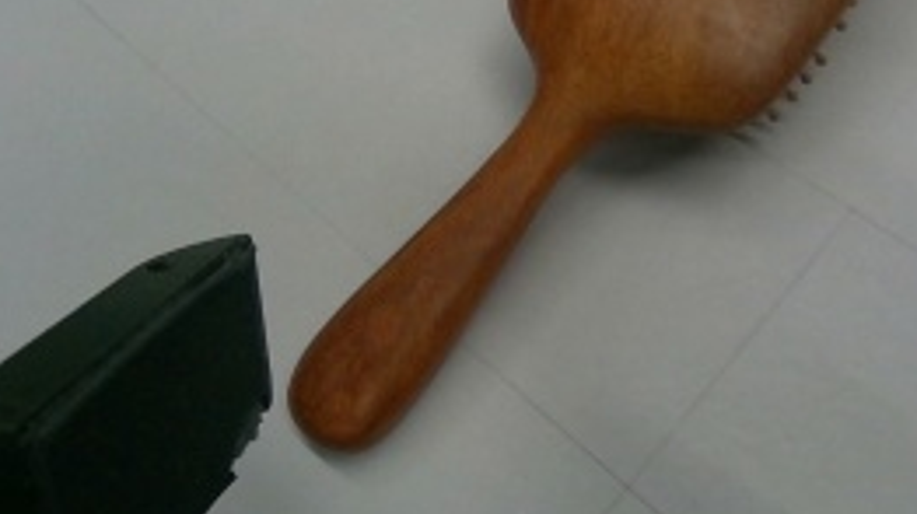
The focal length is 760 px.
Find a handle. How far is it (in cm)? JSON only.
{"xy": [372, 358], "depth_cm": 17.9}
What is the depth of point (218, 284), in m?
0.080
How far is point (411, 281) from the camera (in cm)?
18.3
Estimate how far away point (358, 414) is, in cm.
17.7
